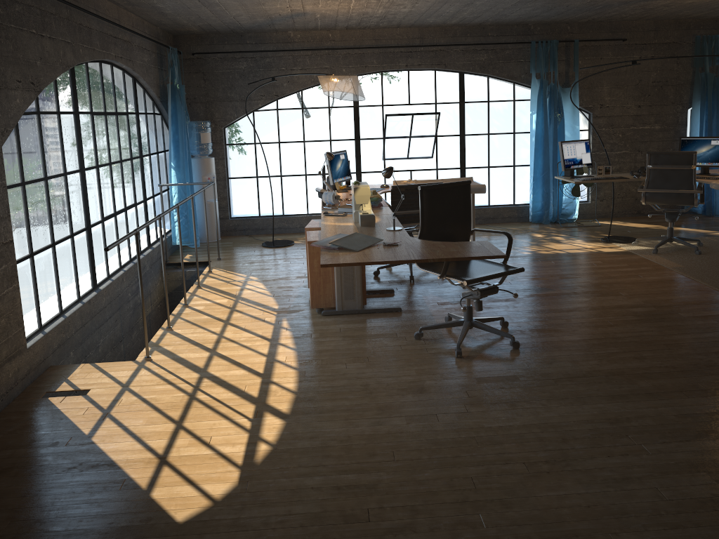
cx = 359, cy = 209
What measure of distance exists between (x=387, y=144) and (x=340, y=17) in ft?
44.9

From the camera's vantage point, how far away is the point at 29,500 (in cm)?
249

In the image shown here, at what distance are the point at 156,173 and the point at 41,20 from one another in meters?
18.8

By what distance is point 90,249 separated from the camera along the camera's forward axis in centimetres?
477

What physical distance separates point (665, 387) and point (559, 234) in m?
4.09

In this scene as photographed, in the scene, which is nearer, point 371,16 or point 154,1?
point 154,1

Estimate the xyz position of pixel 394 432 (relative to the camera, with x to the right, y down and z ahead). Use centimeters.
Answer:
(17, 105, 291)

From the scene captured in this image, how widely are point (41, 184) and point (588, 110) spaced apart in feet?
90.3

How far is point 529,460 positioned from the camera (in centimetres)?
264

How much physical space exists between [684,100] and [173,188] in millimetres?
6480

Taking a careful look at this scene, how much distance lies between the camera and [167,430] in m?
3.01

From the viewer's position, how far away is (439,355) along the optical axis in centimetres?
381

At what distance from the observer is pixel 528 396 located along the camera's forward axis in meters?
3.22

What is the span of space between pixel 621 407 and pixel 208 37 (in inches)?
247

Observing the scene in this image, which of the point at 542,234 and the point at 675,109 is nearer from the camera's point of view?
the point at 542,234

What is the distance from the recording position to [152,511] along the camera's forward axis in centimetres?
239

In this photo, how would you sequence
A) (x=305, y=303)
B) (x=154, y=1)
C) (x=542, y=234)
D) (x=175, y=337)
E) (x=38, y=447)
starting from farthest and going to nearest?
(x=542, y=234) → (x=154, y=1) → (x=305, y=303) → (x=175, y=337) → (x=38, y=447)

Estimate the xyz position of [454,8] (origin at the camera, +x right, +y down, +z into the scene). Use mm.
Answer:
(978, -2062, 6370)

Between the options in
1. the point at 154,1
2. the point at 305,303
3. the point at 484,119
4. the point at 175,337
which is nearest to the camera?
the point at 175,337

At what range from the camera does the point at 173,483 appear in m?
2.57

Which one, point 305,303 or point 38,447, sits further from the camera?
point 305,303

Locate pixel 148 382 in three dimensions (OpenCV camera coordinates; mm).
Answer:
(-1216, 1000, 3570)

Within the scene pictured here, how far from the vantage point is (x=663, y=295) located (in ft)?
15.9
